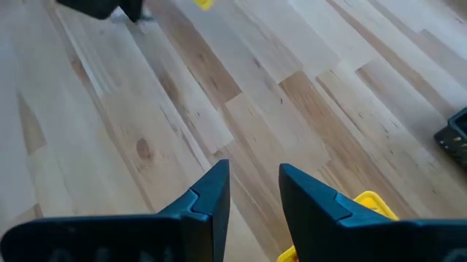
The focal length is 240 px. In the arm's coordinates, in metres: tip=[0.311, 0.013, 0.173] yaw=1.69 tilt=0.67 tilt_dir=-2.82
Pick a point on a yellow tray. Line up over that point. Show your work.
Yellow tray: pixel (368, 199)
Going straight down, the gripper lands at: (271, 189)
Offset right in the image ≈ 0.090 m
Offset up in the image ≈ -0.012 m
Image right, in the arm's axes = (cos(yaw), sin(yaw)) = (cos(1.69), sin(1.69)) = (-0.119, 0.993)
Image up, in the arm's axes = (-sin(yaw), cos(yaw)) = (-0.993, -0.119)
Move = offset right × image right + offset up × image up = 0.090 × (-0.119, 0.993) + (-0.012) × (-0.993, -0.119) = (0.001, 0.091) m
Goal = tip + move = (0.311, 0.013) + (0.001, 0.091) = (0.312, 0.104) m
Length of the move = √(0.001² + 0.091²) = 0.091 m
Lined up before the move (within 0.02 m)? 0.091 ≥ 0.02, so no
